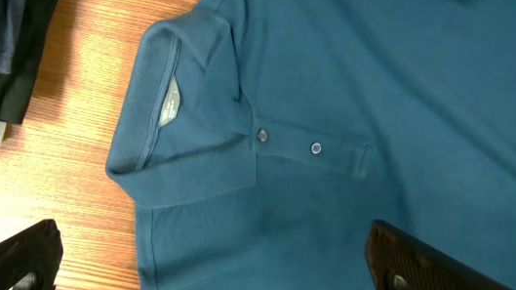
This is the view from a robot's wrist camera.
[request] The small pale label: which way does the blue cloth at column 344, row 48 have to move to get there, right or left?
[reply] left
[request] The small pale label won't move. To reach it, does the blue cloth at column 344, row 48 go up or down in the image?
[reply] down
